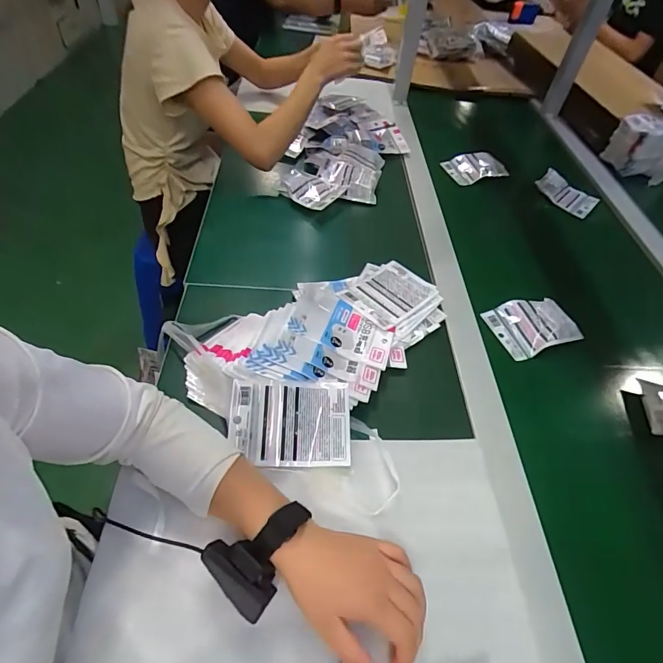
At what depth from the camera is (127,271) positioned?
1.118m

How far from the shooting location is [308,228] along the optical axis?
2.882 ft

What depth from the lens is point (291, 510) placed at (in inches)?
14.97

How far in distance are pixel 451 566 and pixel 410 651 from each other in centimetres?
10.0

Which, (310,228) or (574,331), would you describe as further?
(310,228)

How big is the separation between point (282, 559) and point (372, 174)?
0.713 metres

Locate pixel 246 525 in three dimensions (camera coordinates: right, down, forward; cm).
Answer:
(-7.6, 17.5, 38.2)

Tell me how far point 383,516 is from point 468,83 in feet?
4.732

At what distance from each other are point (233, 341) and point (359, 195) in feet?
1.443

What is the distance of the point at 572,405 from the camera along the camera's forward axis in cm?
68.7

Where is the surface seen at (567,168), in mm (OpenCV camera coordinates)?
(645, -445, 1151)

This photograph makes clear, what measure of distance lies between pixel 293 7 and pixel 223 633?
1.700m

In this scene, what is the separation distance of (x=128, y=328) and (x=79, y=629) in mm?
941

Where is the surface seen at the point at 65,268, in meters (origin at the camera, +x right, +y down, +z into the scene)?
(-0.712, -0.169, 1.130)

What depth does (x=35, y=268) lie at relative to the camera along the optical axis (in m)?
1.129

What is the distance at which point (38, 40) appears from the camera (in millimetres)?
842

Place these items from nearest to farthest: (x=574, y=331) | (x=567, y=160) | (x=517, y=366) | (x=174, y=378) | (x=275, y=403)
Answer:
(x=275, y=403) → (x=174, y=378) → (x=574, y=331) → (x=517, y=366) → (x=567, y=160)

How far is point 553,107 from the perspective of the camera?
1.176 metres

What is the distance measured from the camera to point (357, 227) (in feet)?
2.832

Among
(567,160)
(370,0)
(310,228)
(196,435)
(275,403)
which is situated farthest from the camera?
(370,0)

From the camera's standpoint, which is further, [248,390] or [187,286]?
[187,286]

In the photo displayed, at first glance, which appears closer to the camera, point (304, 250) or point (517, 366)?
point (517, 366)

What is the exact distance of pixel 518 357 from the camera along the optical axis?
25.06 inches
